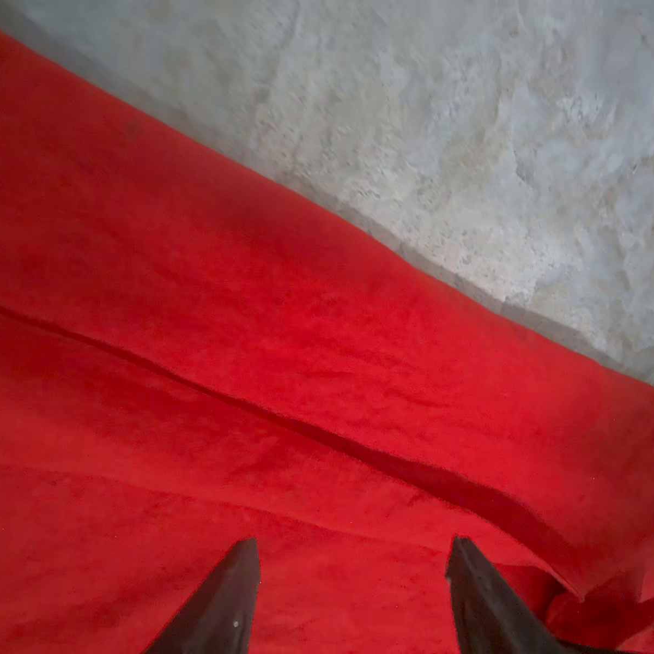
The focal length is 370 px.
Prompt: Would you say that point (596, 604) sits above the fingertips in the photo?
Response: no

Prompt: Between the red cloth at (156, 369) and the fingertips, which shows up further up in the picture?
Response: the red cloth at (156, 369)

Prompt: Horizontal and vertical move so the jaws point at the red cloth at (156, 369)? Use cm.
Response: left: 7.5 centimetres, up: 1.8 centimetres

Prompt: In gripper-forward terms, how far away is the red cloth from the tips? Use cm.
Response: ~5.9 centimetres

